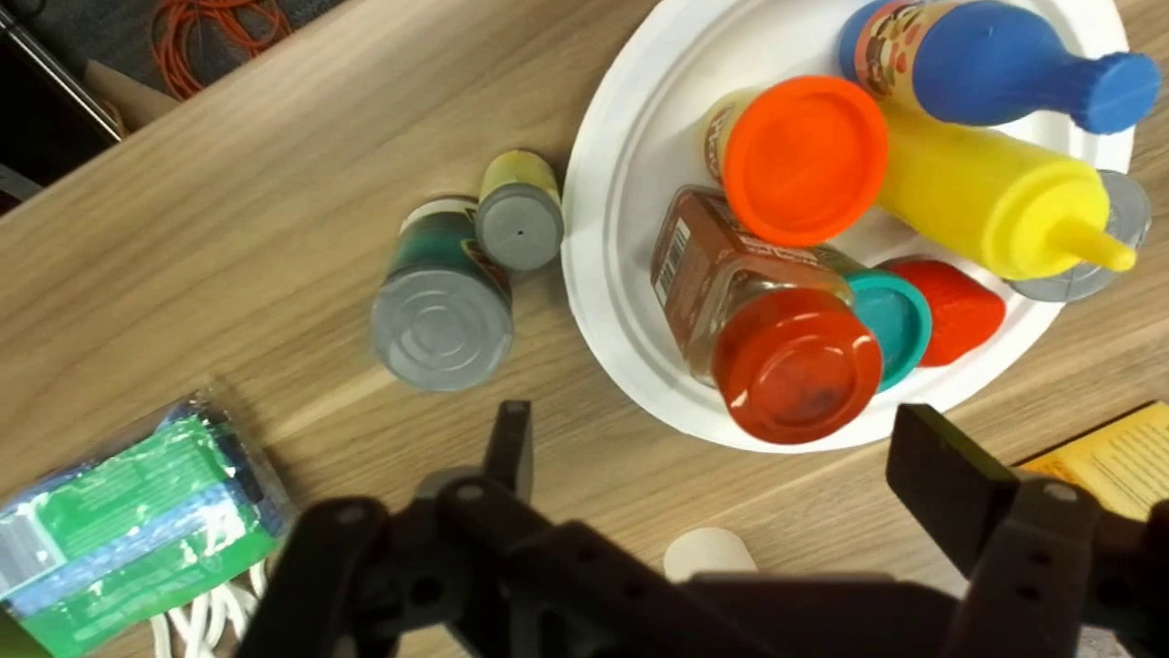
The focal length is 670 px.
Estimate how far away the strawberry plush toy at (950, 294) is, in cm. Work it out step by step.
Real size ≈ 3.6 cm
Opposite edges: (941, 262), (967, 352)
Size in the image = sqrt((967 - 941)^2 + (352 - 262)^2) = 94 px
Distance = focal length * real size / size in the image = 670 * 3.6 / 94 = 25.7 cm
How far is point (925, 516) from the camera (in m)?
0.14
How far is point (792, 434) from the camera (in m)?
0.18
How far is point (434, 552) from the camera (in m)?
0.11
